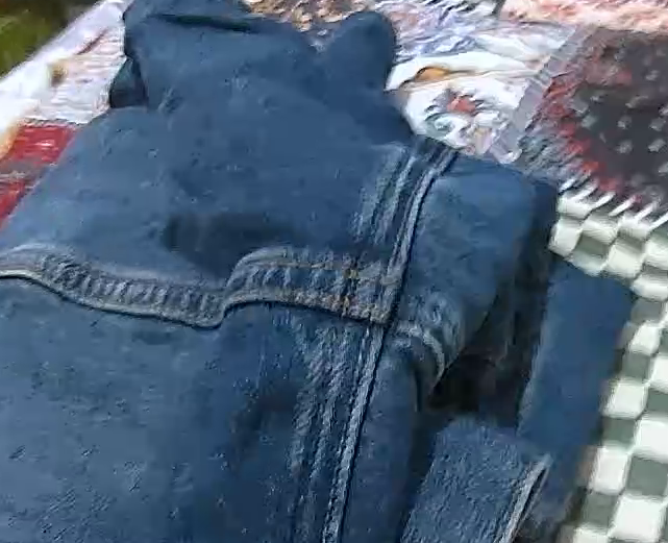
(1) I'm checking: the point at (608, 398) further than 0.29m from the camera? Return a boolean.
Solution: false
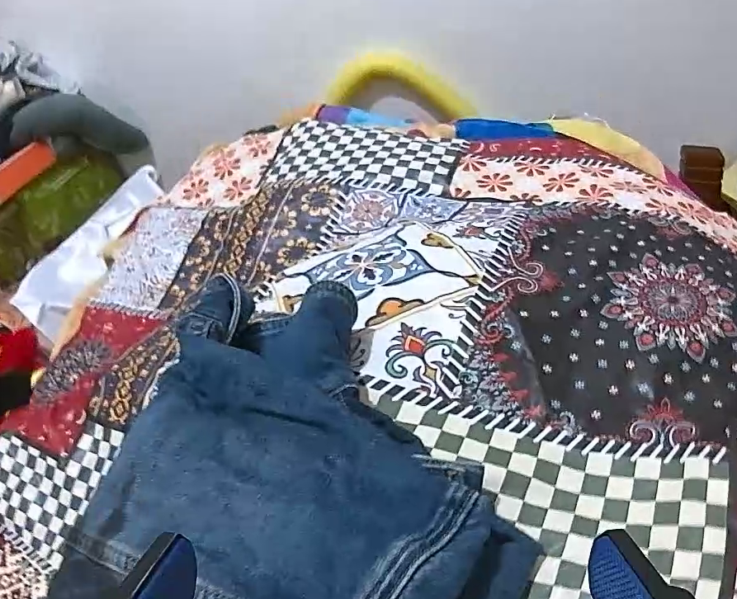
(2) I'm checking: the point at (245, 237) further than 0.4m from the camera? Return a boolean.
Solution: true
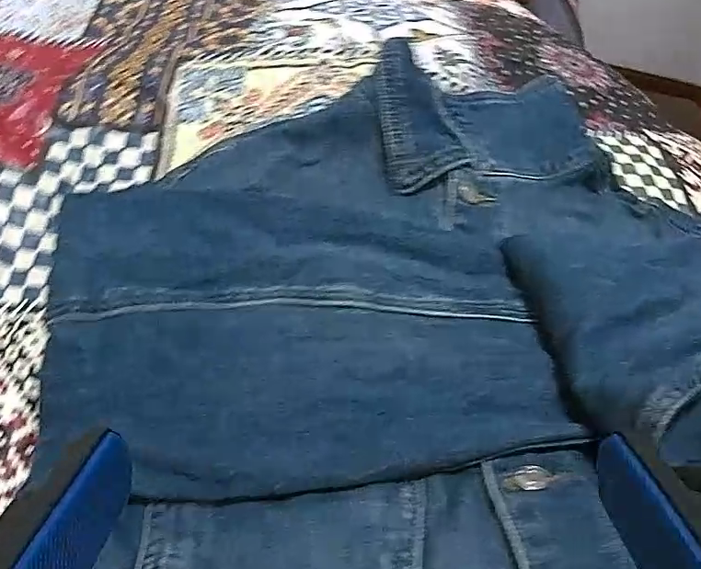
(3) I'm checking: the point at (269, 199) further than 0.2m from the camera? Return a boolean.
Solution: true
